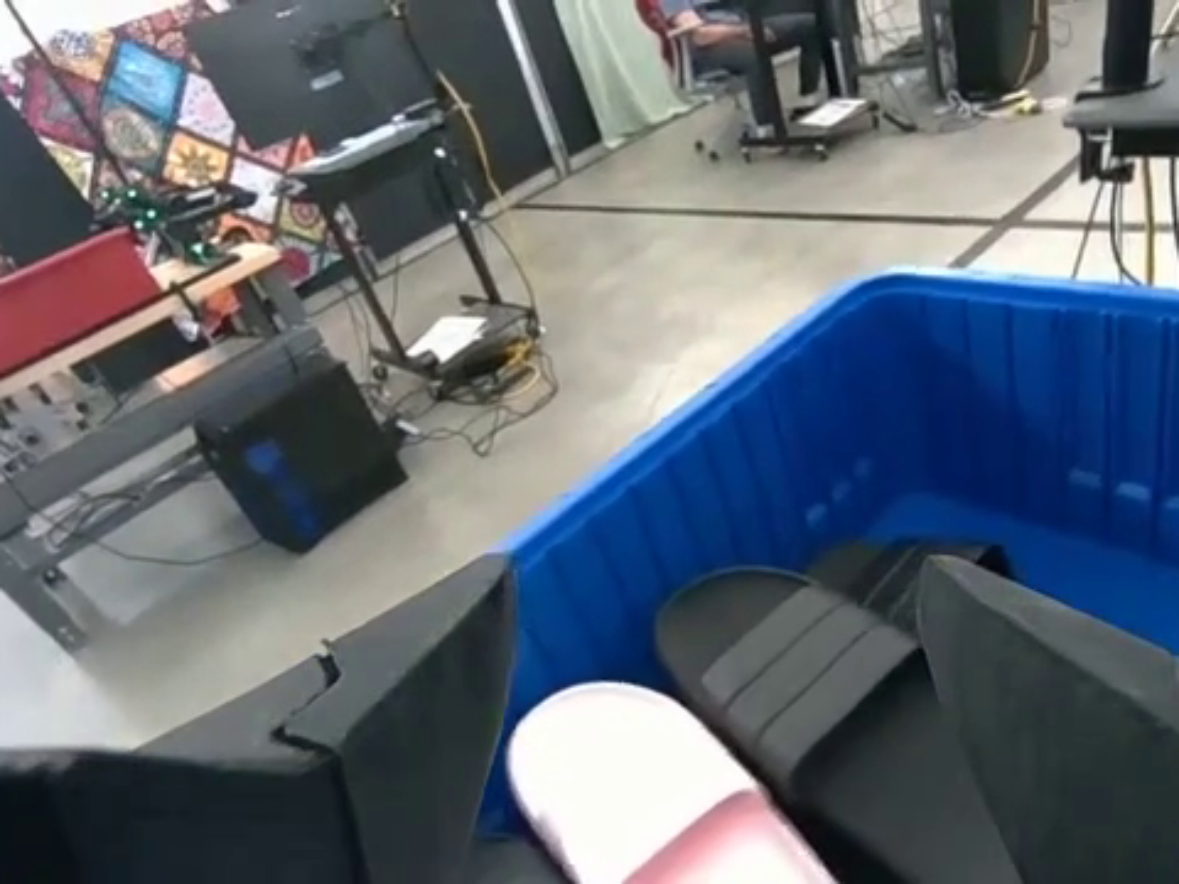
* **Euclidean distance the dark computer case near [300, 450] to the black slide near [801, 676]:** 246.8 cm
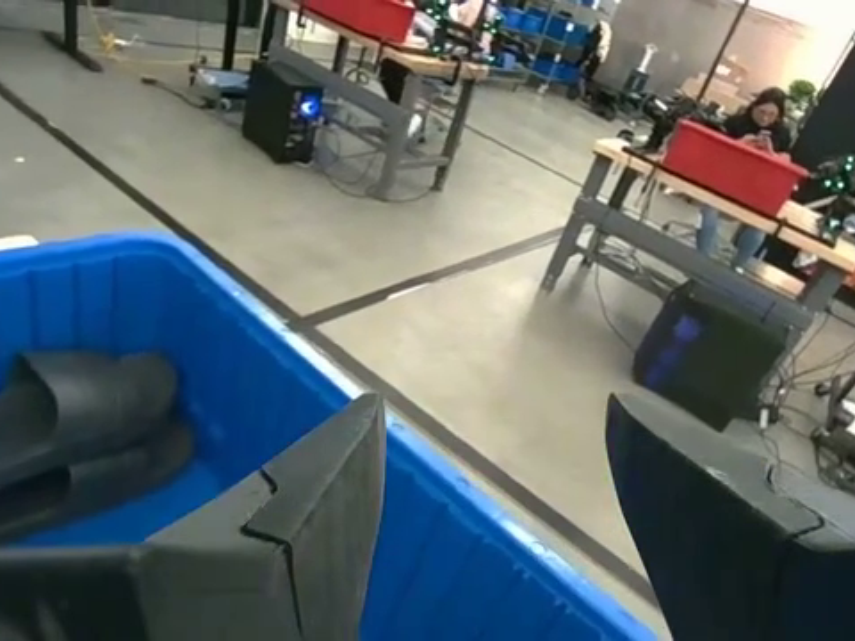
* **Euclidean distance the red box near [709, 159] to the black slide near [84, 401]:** 261.9 cm
